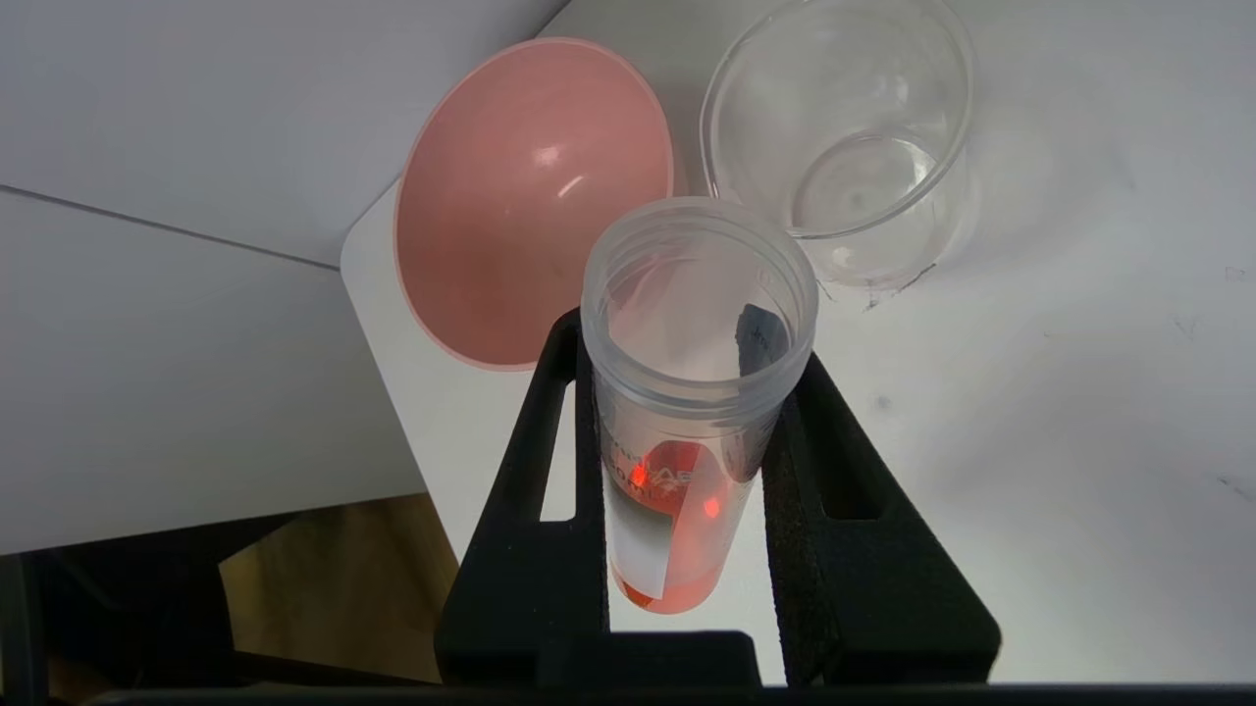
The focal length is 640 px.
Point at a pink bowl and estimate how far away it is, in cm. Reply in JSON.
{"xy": [543, 145], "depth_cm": 33.5}
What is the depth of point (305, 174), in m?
0.383
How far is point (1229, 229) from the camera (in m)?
0.225
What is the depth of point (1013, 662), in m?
0.243
